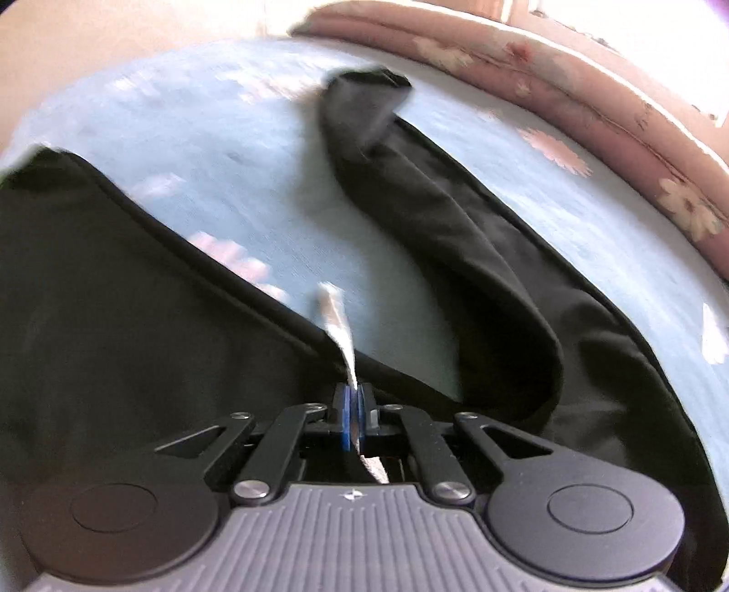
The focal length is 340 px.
**Question:** What's the distance from my viewpoint to the spot at pixel (179, 171) in meters?
**Answer:** 0.283 meters.

**Question:** What's farther from the viewpoint: the spot at pixel (142, 257) or the spot at pixel (122, 320)?
**Answer:** The spot at pixel (142, 257).

**Question:** Would the spot at pixel (364, 362) be more than 0.32 meters from the camera in this shot?
**Answer:** Nope.

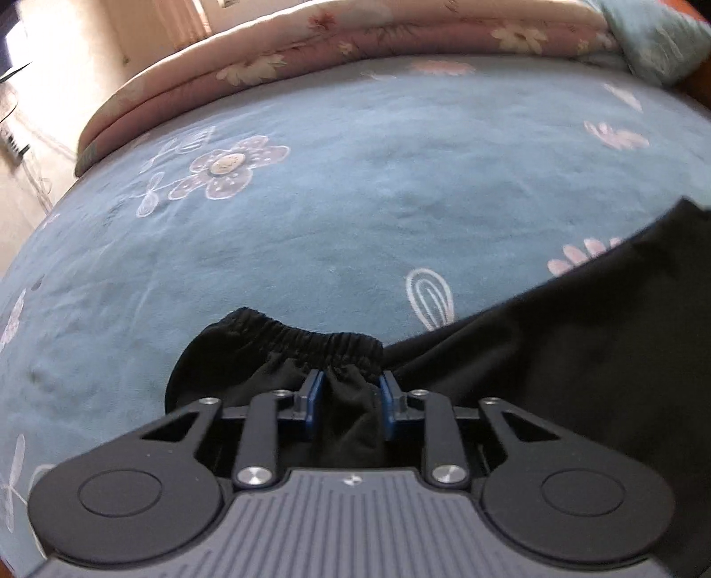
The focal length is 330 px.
**Question:** What's the distance from my viewpoint to the spot at pixel (427, 462) in meters?
**Answer:** 0.068 meters.

**Question:** What's farther from the viewpoint: the spot at pixel (232, 106) or the spot at pixel (383, 177)?
**Answer:** The spot at pixel (232, 106).

**Question:** Would the spot at pixel (117, 366) be more than 0.13 meters from the camera in this shot?
**Answer:** Yep.

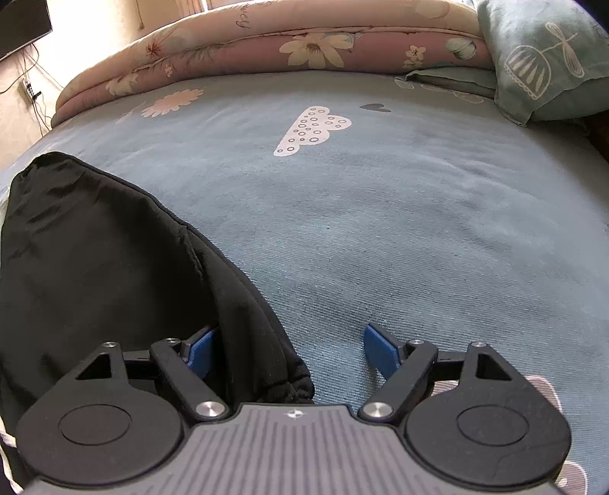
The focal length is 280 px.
**Question:** What's the distance from my viewpoint to the spot at pixel (317, 206) in meters?
**Answer:** 0.214 meters.

**Question:** What's farther from the viewpoint: the spot at pixel (108, 256) or the spot at pixel (269, 57)?
**Answer:** The spot at pixel (269, 57).

**Question:** Would the spot at pixel (158, 195) be more than 0.11 meters from the camera in this shot?
**Answer:** Yep.

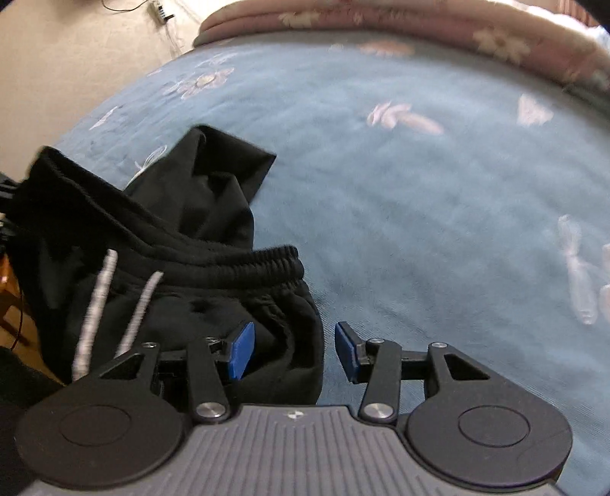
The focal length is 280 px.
**Question:** What's the distance from my viewpoint to the spot at pixel (416, 322) in meters?
**Answer:** 0.200 meters.

**Question:** What's farther from the viewpoint: the spot at pixel (181, 96) or the spot at pixel (400, 324)?
**Answer:** The spot at pixel (181, 96).

**Question:** Would the spot at pixel (469, 133) be more than 0.64 meters from the camera in this shot?
**Answer:** Nope.

